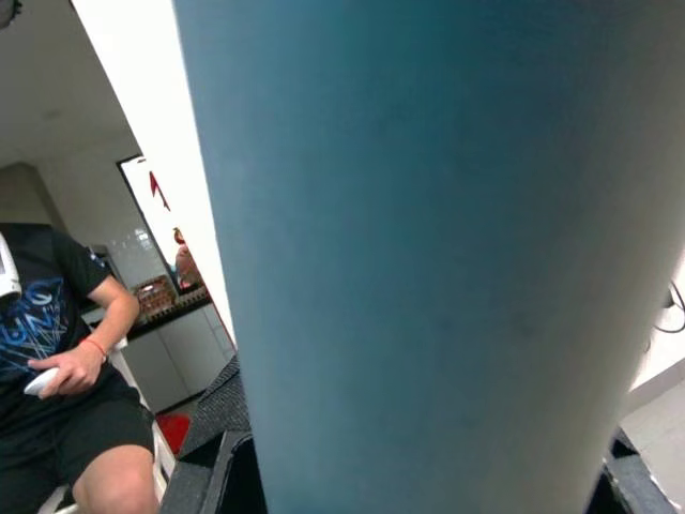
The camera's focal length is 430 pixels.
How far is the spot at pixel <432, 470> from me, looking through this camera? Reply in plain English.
The spot at pixel <432, 470> has a depth from the camera of 5.6 cm.
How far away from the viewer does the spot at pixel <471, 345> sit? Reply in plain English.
The distance from the camera to the spot at pixel <471, 345> is 4.8 cm.
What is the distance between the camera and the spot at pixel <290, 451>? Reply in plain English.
The distance between the lens and the spot at pixel <290, 451> is 6.0 cm.
